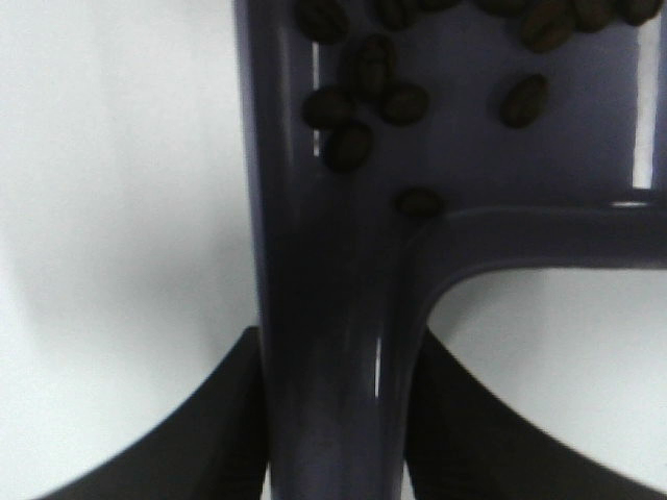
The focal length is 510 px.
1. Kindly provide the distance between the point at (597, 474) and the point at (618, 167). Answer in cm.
7.2 cm.
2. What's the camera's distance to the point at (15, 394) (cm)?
12.6 cm.
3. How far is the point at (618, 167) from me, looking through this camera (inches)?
4.4 in.
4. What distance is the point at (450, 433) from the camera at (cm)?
8.0 cm.
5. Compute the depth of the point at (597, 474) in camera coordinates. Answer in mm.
64 mm.
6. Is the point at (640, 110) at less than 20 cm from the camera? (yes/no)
Yes.
